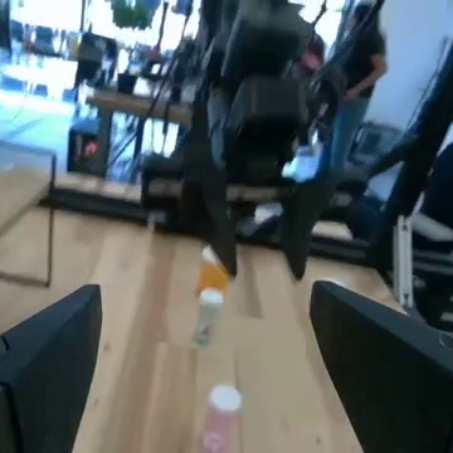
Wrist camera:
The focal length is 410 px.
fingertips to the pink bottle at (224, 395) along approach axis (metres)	0.172
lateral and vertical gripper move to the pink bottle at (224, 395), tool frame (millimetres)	35 to the right and 187 down
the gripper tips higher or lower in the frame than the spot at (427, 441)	higher
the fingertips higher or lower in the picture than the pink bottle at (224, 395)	higher
